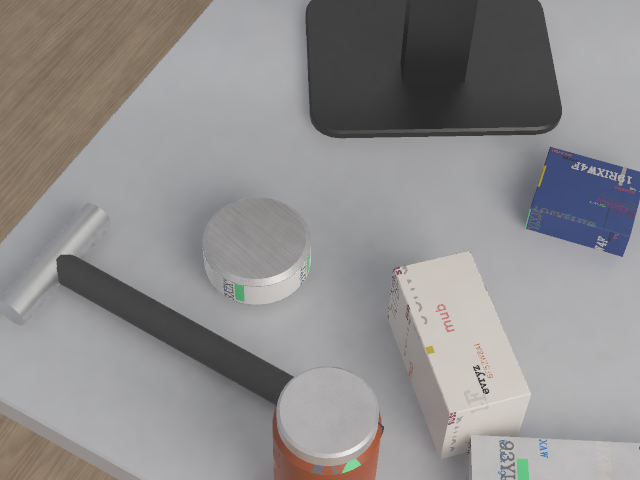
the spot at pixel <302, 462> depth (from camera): 79.7 cm
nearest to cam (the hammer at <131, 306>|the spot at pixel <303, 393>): The spot at pixel <303, 393>
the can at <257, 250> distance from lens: 99.3 cm
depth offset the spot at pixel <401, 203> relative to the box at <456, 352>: 16.3 cm
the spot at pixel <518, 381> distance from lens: 89.0 cm
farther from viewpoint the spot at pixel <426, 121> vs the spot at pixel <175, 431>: The spot at pixel <426, 121>
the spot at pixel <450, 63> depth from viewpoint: 111.0 cm
